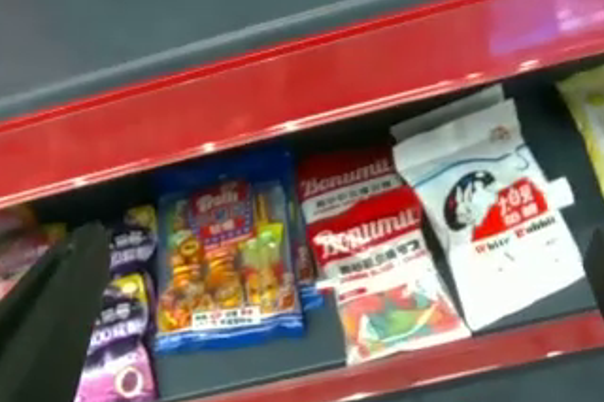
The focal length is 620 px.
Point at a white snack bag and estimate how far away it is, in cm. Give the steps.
Pixel: (467, 167)
Opposite edges: (457, 121), (538, 299)
Size in pixels = √((538 - 457)² + (299 - 121)²) = 196 px
Actual size ≈ 20.8 cm
Depth = focal length × actual size / size in pixels = 620 × 20.8 / 196 = 65.8 cm
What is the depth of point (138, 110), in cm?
28.6
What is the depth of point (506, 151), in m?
0.653
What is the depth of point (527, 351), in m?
0.639
